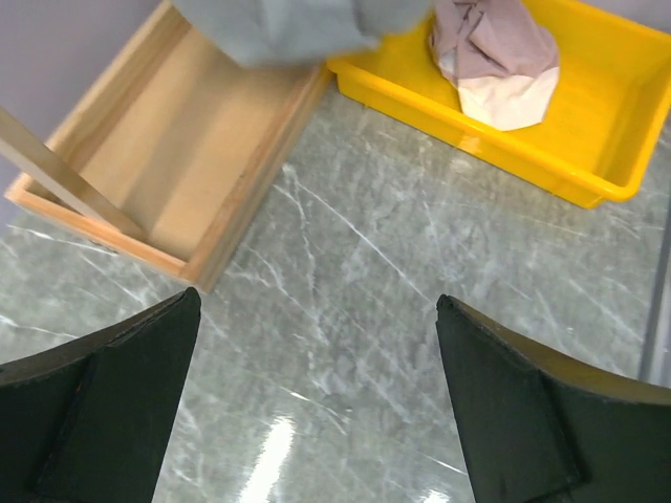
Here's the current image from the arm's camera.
Give the 3D distance separating the point at x=299, y=21 and the point at x=179, y=90. Tell me briefly.

They're about 25.0 cm apart.

Is the point at x=564, y=300 further back in the scene than the point at x=299, y=21? (Y/N)

Y

How far from the camera would you say the point at x=654, y=302 is? Tell me briefly.

Its depth is about 43.6 cm.

How far away does the point at x=408, y=434 sit from the point where this was shot? Tell me briefly.

Somewhere near 39.4 cm.

In terms of distance to the camera, which is greater: the point at x=204, y=15 or the point at x=179, y=90? Tell me briefly.

Looks like the point at x=179, y=90.

